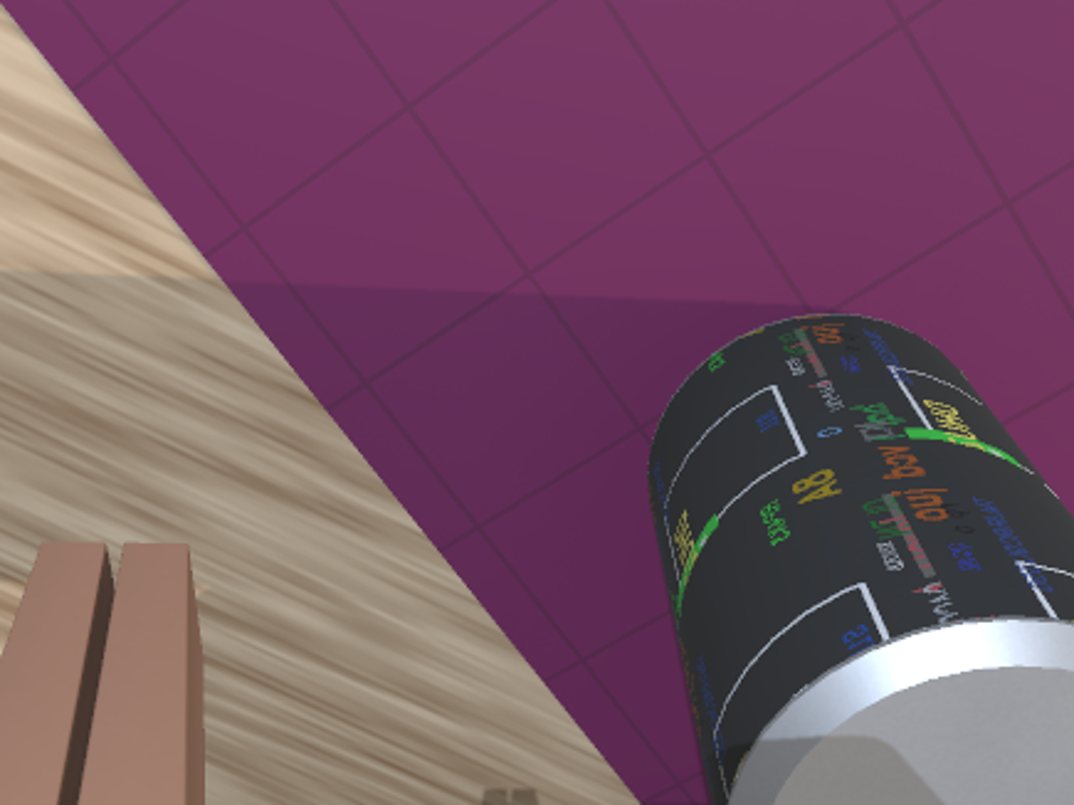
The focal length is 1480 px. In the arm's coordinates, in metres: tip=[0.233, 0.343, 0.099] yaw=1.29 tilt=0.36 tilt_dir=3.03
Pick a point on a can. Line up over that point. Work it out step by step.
Can: pixel (927, 690)
Going straight down, the gripper lands at: (365, 69)
Error right in the picture ≈ 0.078 m
Error up in the picture ≈ -0.051 m
Picture right, in the arm's axes = (cos(yaw), sin(yaw)) = (cos(1.29), sin(1.29)) = (0.277, 0.961)
Picture up, in the arm's axes = (-sin(yaw), cos(yaw)) = (-0.961, 0.277)
Move = error right × picture right + error up × picture up = 0.078 × (0.277, 0.961) + (-0.051) × (-0.961, 0.277) = (0.071, 0.061) m
Target = tip + move = (0.233, 0.343) + (0.071, 0.061) = (0.304, 0.404) m
Length of the move = √(0.071² + 0.061²) = 0.094 m
Lined up before moving (within 0.02 m)? 0.094 ≥ 0.02, so no
